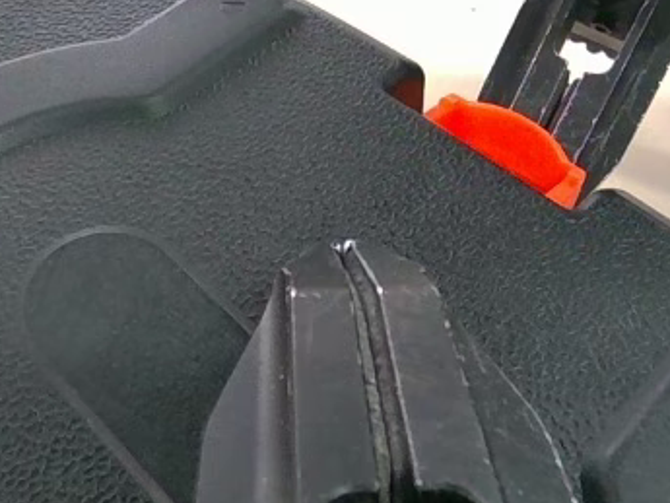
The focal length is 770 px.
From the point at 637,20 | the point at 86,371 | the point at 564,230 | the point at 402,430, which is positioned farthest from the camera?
the point at 637,20

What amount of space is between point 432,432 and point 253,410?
0.049 ft

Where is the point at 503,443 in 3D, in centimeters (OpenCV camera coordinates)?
(1.4, 1.6, 6.4)

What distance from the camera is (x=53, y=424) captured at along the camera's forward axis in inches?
3.62

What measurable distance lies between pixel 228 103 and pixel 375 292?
0.060 meters

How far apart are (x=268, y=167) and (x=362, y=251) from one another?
0.100 feet

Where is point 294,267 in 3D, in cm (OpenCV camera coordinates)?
(-0.5, 0.2, 8.9)

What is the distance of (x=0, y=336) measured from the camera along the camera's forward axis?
0.098 metres

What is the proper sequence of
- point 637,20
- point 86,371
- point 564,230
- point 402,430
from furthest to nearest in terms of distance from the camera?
point 637,20
point 564,230
point 86,371
point 402,430

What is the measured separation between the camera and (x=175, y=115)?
0.411ft

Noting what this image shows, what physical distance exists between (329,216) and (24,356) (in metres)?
0.047

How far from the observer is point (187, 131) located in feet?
0.404

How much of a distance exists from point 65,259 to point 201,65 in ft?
0.140

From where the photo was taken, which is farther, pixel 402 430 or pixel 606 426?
pixel 606 426

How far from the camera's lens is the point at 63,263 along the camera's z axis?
0.106m

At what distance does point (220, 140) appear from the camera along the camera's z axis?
122 mm

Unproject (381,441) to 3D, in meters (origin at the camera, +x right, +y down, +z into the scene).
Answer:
(0.004, 0.015, 0.062)

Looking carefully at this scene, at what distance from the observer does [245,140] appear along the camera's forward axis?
12.3cm

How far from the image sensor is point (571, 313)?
0.358ft

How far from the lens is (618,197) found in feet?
0.401

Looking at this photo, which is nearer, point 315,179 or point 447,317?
point 447,317

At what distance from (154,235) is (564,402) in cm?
6.0

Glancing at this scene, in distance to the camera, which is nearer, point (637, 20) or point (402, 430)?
point (402, 430)
